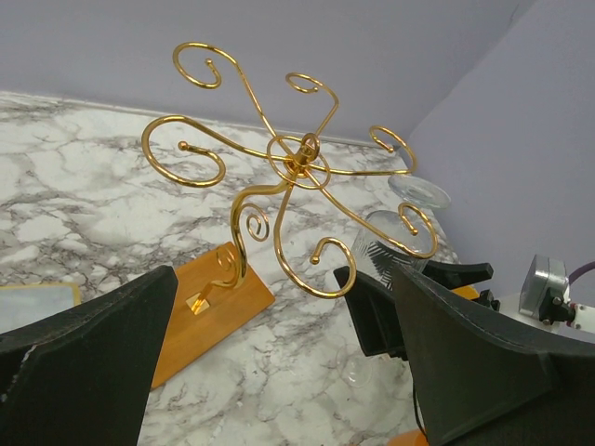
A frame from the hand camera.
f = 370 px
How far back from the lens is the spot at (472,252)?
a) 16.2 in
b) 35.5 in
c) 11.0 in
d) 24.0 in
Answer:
b
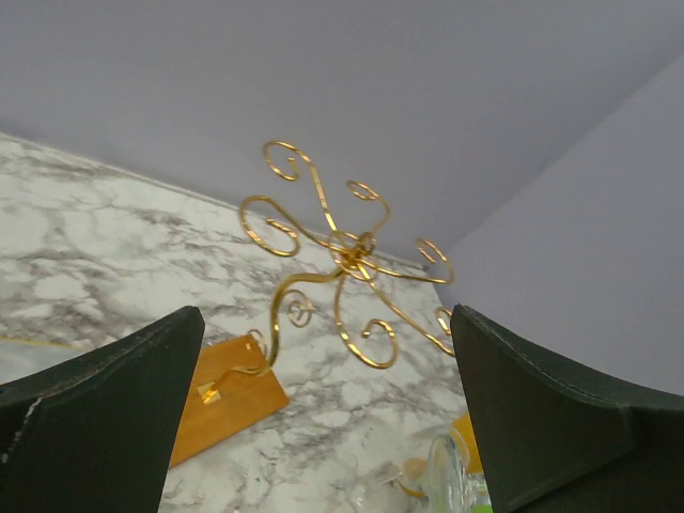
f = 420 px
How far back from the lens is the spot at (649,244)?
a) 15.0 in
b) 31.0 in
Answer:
b
